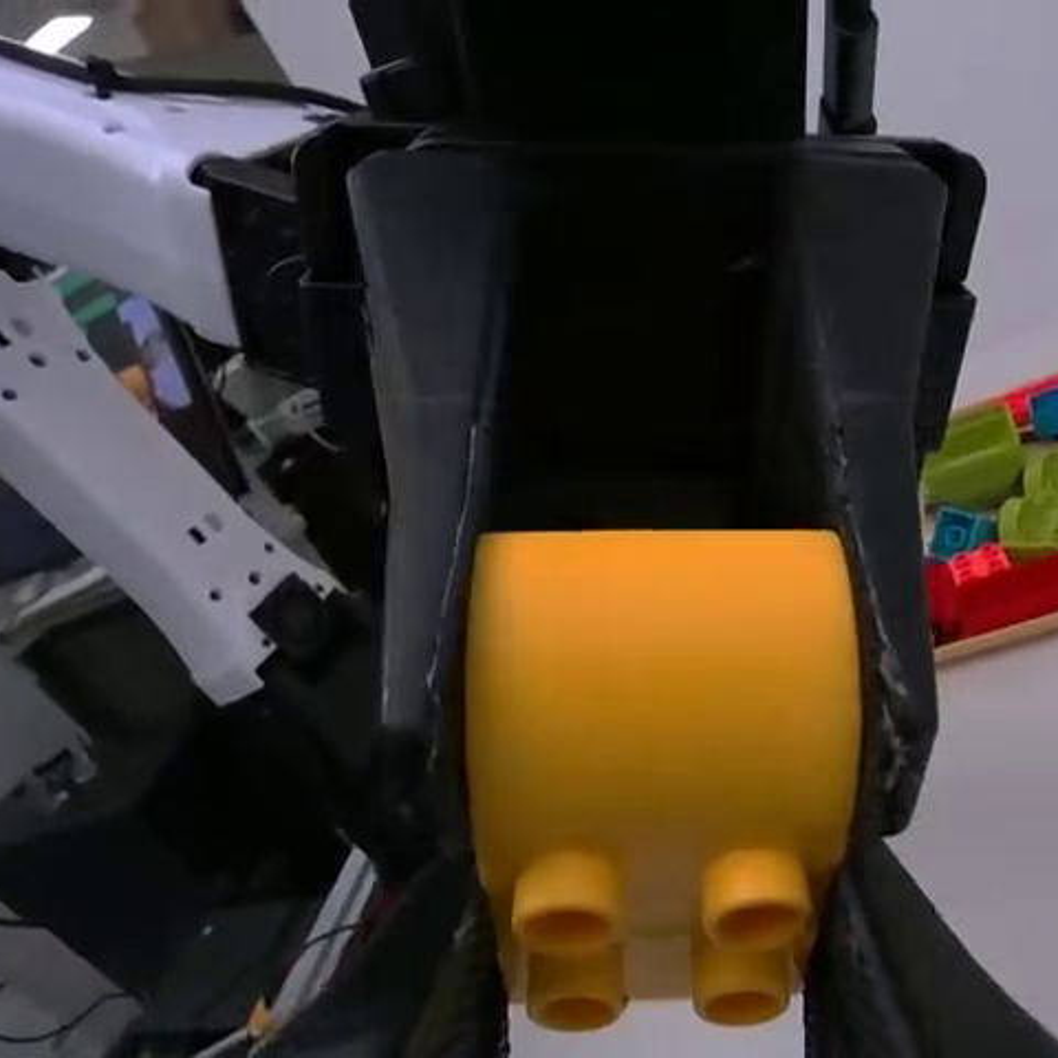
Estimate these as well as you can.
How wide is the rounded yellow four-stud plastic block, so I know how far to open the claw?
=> That'd be about 31 millimeters.
